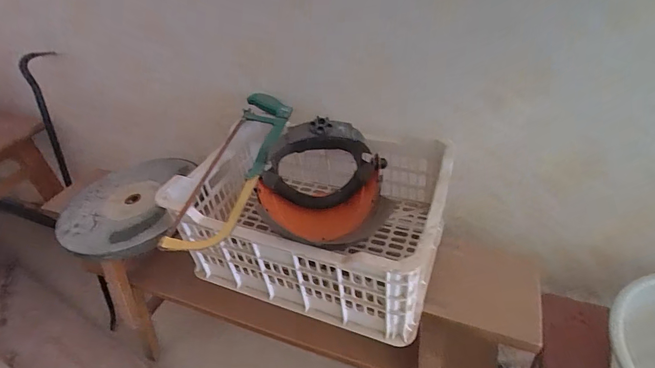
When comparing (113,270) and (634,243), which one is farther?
(113,270)

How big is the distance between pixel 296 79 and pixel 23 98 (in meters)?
1.144

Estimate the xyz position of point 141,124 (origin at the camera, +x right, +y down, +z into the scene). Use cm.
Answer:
(-65.3, -21.1, 129.6)

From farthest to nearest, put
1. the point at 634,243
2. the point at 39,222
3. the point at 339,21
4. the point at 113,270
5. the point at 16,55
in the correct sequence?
1. the point at 39,222
2. the point at 16,55
3. the point at 113,270
4. the point at 634,243
5. the point at 339,21

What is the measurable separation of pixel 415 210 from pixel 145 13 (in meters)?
0.857

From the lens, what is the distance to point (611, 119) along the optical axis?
70.4cm

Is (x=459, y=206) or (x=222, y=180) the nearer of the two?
(x=222, y=180)

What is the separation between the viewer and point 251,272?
0.685m

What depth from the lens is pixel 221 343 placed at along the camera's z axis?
131.2cm

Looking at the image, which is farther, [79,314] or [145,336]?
[79,314]

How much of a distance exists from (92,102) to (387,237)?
1190 millimetres

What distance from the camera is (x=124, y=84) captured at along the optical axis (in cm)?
120.7

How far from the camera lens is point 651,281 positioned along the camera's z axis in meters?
0.679

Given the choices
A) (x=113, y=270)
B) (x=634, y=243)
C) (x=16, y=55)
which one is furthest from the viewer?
(x=16, y=55)

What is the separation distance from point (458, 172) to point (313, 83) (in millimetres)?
387

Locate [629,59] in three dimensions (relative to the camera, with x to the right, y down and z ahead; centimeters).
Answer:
(52.5, -21.7, 64.0)

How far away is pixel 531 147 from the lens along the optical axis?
30.39 inches

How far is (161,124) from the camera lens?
1.249 metres

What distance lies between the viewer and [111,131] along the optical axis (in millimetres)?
1357

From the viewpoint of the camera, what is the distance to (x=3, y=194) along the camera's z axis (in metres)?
1.912

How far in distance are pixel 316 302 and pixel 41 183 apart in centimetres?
134.4

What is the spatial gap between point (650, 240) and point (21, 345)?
2000mm

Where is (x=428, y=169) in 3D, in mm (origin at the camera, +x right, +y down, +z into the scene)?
(208, -31, 754)
